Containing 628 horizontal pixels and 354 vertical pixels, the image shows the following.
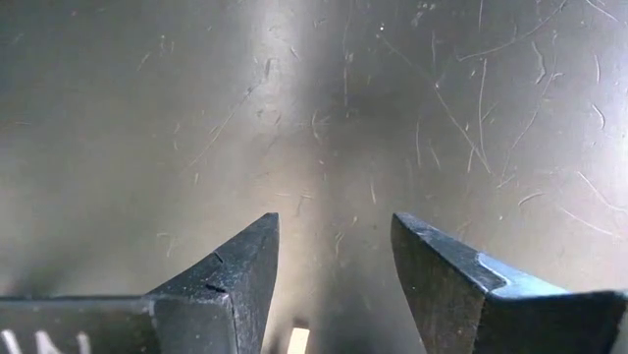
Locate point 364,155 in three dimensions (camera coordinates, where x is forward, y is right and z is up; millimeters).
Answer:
(229, 37, 15)

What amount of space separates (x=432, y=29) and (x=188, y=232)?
0.227m

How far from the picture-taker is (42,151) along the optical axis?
9.17 inches

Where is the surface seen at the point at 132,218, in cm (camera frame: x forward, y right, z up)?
(24.5, -14.0, -3.2)

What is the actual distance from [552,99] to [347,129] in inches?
5.62

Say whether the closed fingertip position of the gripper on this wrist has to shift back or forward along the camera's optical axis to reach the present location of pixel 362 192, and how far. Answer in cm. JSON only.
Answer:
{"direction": "forward", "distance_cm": 12.7}

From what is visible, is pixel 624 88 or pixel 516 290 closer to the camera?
pixel 516 290

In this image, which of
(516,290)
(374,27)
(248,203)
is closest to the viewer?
(516,290)

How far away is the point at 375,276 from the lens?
0.254m

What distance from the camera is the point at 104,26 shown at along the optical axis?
209mm

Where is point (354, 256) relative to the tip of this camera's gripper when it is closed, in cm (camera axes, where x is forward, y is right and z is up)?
(14.0, 2.2, -4.3)

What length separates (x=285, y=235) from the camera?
0.246m

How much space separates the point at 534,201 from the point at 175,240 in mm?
276

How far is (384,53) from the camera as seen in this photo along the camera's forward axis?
0.211 metres

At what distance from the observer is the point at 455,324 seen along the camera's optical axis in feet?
0.224

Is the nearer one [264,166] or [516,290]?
[516,290]

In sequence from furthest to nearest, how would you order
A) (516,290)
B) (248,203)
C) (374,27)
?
(248,203), (374,27), (516,290)

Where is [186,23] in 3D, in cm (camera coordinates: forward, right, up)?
(20.8, -8.4, 10.1)

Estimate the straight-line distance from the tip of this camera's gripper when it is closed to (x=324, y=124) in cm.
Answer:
12.7

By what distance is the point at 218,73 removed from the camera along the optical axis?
0.216m

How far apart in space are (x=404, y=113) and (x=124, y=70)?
0.196 m

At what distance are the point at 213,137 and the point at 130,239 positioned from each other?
4.29 inches

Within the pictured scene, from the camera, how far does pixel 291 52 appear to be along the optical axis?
0.695ft

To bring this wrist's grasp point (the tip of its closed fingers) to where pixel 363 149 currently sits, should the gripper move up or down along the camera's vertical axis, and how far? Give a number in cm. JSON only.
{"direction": "up", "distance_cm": 3.8}

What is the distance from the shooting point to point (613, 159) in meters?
0.227

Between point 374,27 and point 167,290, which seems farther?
point 374,27

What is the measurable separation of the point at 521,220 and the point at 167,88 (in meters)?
0.277
